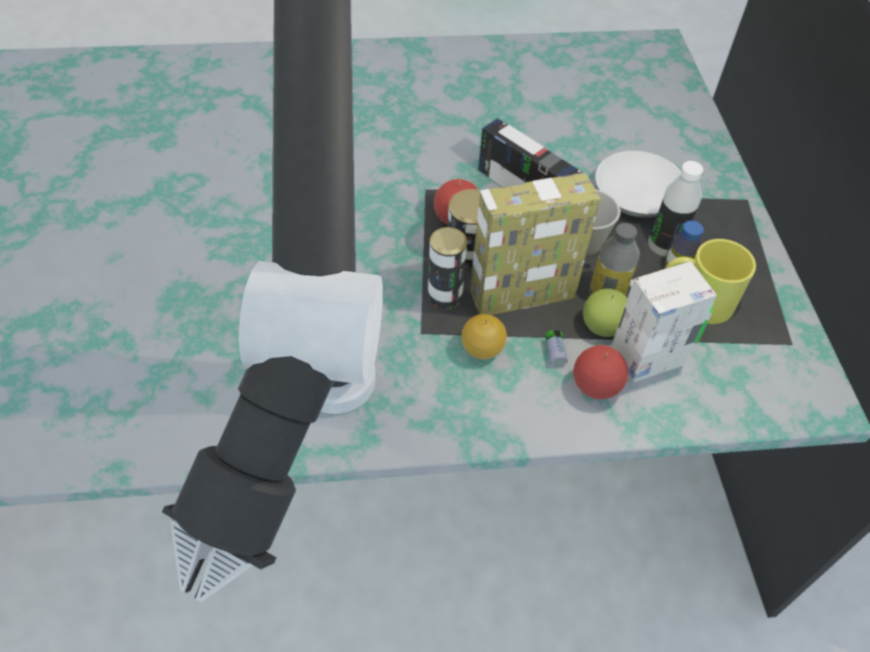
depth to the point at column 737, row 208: 1.44 m
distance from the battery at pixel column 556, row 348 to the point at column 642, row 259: 0.26 m
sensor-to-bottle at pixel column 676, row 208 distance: 1.28 m
